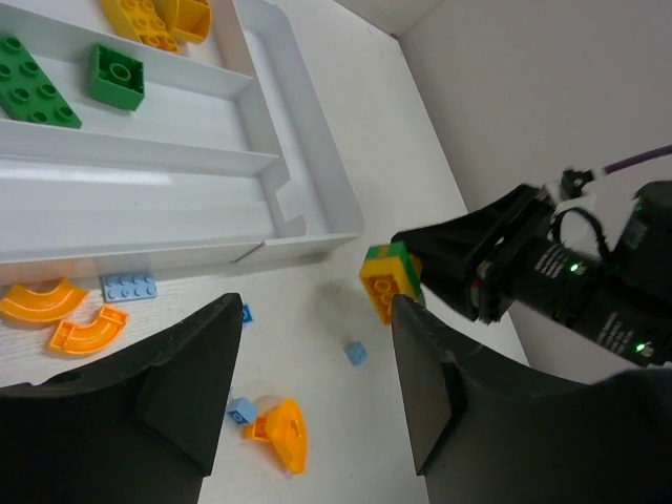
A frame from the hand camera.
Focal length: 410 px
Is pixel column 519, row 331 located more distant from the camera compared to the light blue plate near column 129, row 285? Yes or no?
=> Yes.
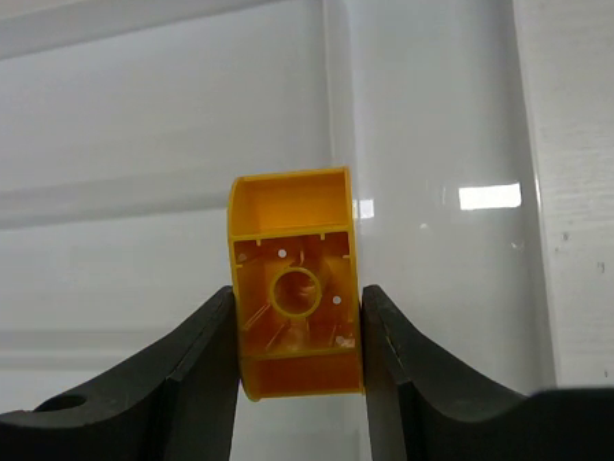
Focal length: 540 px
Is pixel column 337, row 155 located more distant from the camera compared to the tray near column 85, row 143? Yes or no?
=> No.
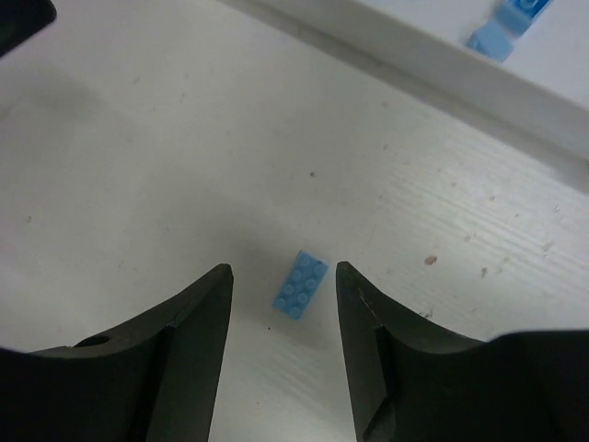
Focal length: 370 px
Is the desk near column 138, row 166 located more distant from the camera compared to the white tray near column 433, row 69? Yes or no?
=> Yes.
